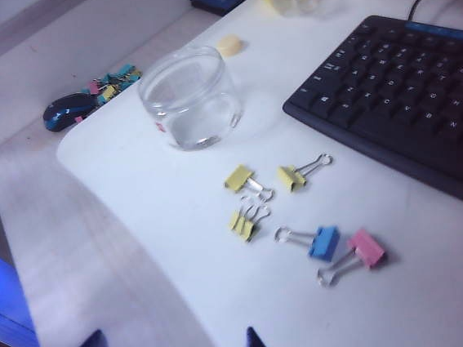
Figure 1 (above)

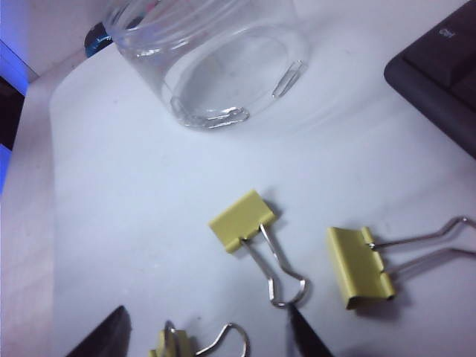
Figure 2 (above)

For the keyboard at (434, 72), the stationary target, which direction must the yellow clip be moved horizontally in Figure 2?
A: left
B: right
B

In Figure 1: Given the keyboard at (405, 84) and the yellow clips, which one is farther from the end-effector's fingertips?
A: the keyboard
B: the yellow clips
A

